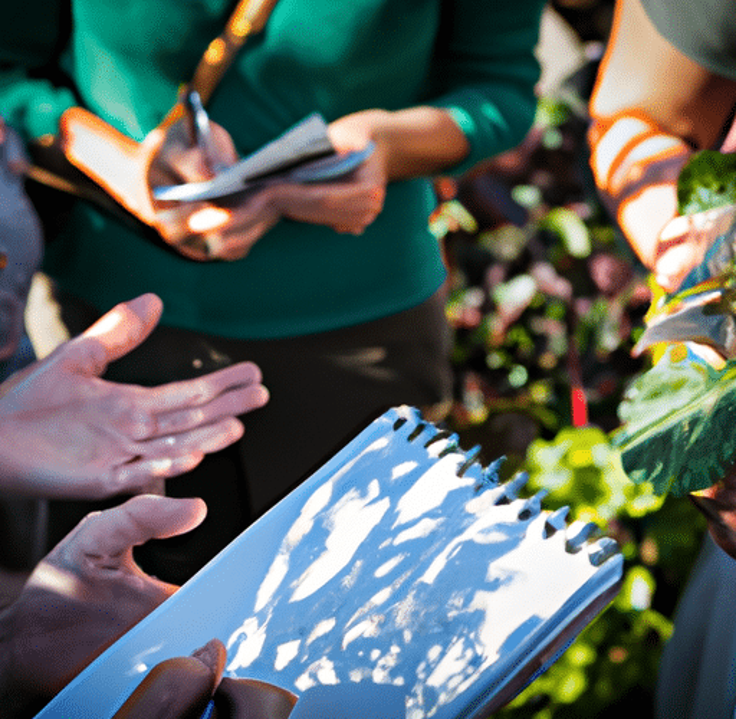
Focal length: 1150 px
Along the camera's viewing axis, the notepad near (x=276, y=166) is 1.007m out.
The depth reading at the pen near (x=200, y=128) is 1.016m.
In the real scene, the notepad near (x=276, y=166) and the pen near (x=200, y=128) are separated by 0.077m, point to point.
